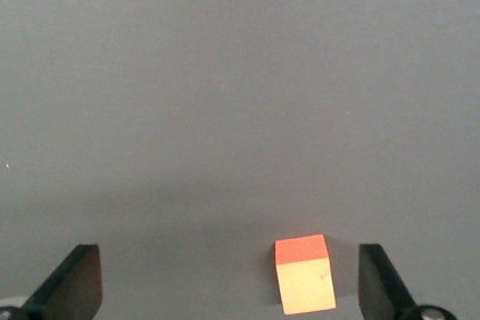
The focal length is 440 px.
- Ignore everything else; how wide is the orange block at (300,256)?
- 0.061 m
